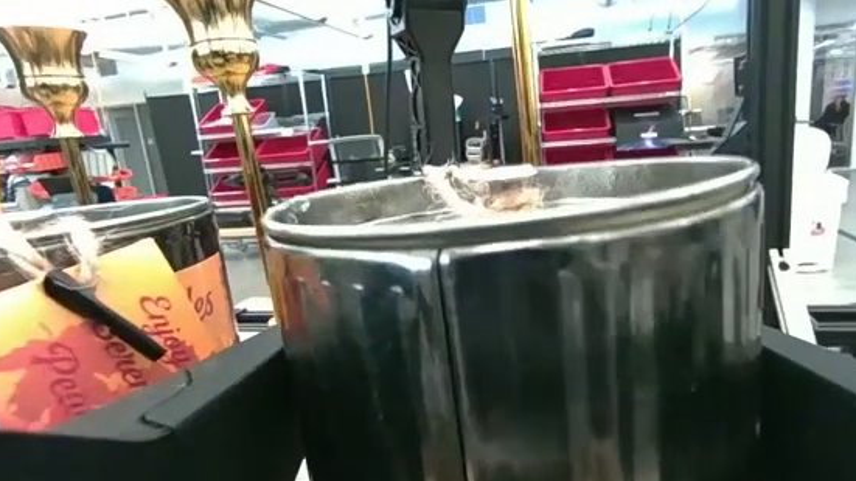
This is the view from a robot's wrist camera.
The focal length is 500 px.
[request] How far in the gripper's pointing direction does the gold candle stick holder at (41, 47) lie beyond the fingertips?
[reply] 132mm
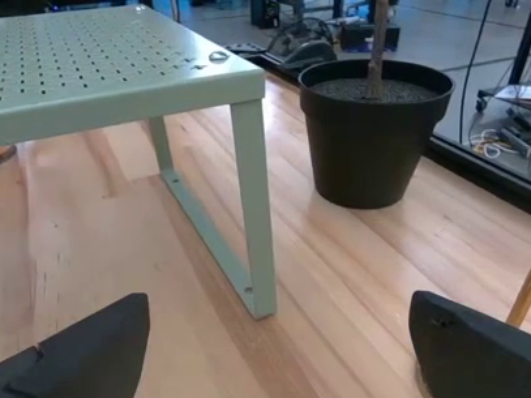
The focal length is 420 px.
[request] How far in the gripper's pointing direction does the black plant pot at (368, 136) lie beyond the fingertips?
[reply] 220mm
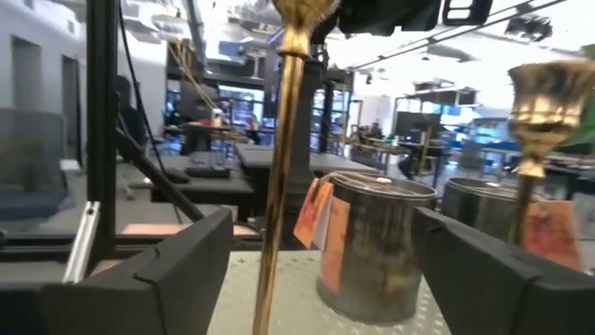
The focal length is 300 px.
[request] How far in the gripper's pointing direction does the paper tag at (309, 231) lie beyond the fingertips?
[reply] 103mm
